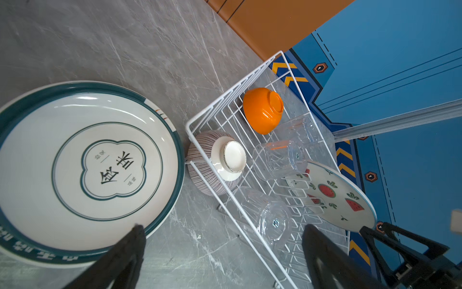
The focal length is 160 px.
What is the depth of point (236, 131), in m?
0.393
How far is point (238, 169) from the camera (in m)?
0.258
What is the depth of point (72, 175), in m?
0.180
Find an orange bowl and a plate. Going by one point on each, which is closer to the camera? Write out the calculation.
Orange bowl: pixel (263, 104), depth ≈ 36.6 cm
Plate: pixel (92, 176), depth ≈ 19.1 cm
Comparison: 19.1 < 36.6
Closer: plate
